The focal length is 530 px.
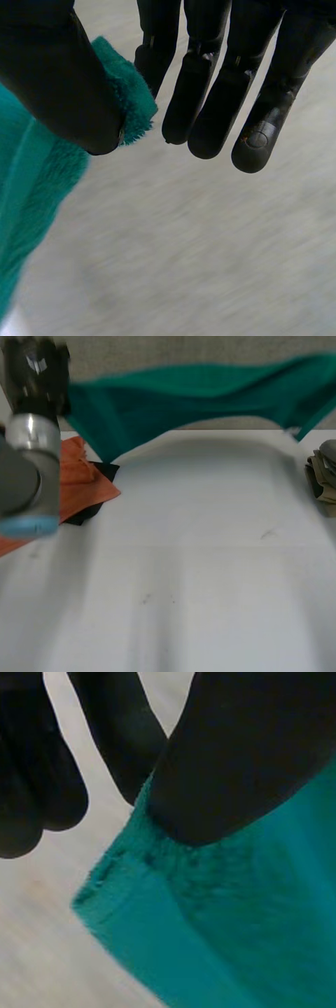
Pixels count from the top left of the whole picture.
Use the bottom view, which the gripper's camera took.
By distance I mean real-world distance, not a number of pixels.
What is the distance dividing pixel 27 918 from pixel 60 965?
6.4 cm

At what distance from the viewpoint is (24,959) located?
0.56 meters

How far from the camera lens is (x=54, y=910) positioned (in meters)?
0.58

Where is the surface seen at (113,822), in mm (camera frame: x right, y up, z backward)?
(-63, 19, -599)

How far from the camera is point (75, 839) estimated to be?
59.2 centimetres

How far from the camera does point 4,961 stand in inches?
22.20

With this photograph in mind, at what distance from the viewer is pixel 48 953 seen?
568mm

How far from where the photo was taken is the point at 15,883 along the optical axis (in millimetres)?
580

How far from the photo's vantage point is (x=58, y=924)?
57.4 centimetres

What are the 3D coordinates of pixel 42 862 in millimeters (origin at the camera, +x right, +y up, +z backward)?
(-141, -25, -586)

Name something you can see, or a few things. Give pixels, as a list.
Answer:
- green towel (313, 981)

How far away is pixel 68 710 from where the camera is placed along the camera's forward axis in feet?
2.03
